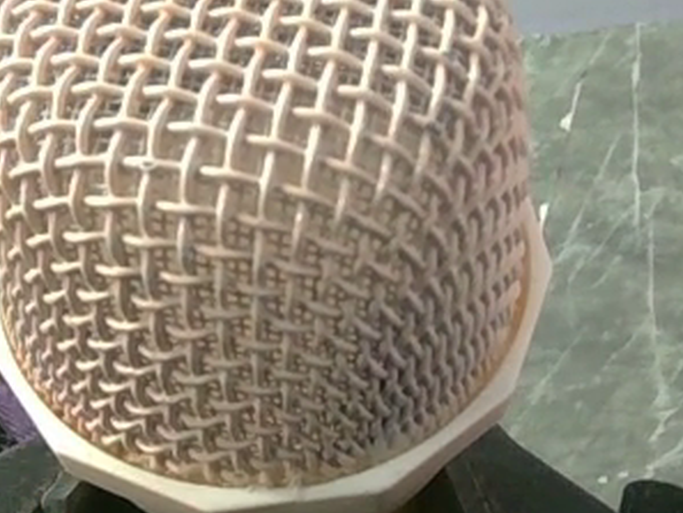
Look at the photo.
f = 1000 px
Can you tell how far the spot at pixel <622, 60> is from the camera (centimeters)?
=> 68.6 cm
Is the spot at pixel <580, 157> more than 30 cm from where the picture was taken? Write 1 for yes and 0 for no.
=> 1
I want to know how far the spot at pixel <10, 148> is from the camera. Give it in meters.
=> 0.071 m
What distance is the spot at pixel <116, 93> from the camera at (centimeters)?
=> 6.8 cm
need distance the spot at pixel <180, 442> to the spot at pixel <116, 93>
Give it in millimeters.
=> 27 mm
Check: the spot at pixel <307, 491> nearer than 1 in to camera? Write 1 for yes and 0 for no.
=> 0
